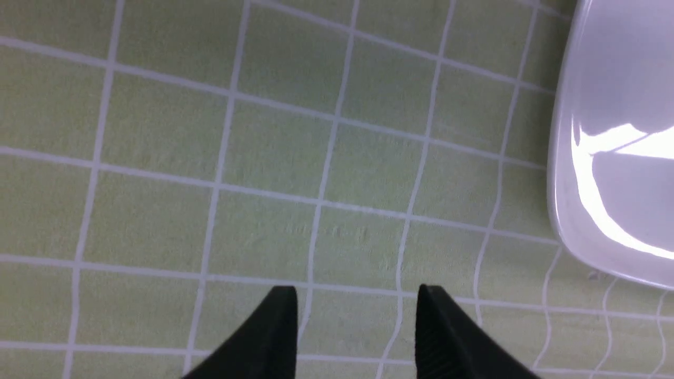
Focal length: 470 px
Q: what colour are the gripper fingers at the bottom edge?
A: black
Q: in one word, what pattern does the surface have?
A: grid
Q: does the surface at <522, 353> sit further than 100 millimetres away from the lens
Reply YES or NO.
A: YES.
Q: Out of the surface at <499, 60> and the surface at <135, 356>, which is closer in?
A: surface at <135, 356>
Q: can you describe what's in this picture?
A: a dull green surface with pale crossing lines fills most of the view, and some of the lines look wavy. a shiny, pale dish or tray with rounded edges is partly visible at the upper right. two dark gripper fingertips poke in from the bottom.
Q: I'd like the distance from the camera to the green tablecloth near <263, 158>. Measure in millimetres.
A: 216
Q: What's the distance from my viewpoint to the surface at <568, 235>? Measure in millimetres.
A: 263
